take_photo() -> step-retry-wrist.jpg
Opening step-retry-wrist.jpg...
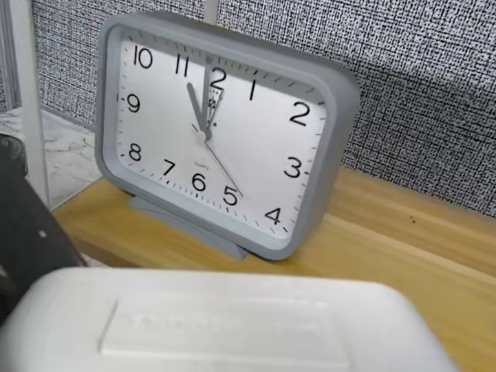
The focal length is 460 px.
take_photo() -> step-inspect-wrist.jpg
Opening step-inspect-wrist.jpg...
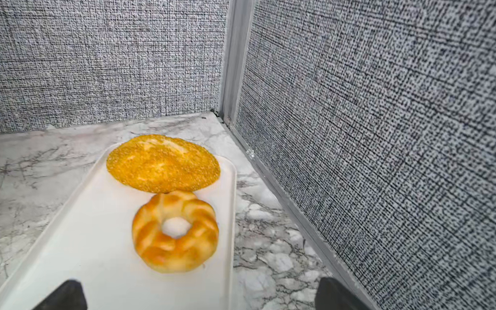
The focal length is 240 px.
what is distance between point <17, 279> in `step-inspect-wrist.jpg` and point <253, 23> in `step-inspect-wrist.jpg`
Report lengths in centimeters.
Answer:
52.8 cm
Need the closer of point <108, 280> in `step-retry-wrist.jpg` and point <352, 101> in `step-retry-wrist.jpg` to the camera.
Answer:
point <108, 280> in `step-retry-wrist.jpg`
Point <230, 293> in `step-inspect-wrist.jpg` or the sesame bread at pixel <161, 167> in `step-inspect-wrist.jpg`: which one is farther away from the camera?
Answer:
the sesame bread at pixel <161, 167> in `step-inspect-wrist.jpg`
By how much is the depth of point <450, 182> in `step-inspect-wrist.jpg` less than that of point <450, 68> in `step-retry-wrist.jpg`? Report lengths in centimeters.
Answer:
26.8 cm
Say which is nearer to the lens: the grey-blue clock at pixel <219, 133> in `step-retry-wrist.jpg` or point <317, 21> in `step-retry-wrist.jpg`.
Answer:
the grey-blue clock at pixel <219, 133> in `step-retry-wrist.jpg`
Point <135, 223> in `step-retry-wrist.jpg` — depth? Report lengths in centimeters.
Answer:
28.8 cm
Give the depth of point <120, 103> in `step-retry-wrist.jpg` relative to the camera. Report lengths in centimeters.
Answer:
28.9 cm
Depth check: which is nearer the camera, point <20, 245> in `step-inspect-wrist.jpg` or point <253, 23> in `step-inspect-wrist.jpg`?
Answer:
point <20, 245> in `step-inspect-wrist.jpg`
